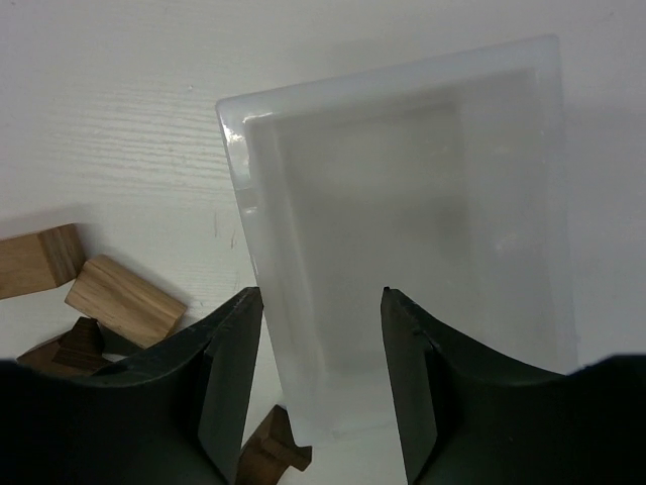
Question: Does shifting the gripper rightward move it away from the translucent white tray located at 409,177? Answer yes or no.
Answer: no

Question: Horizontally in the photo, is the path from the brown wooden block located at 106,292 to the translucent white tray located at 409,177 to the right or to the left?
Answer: right

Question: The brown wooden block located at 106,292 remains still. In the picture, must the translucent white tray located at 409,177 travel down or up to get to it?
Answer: down

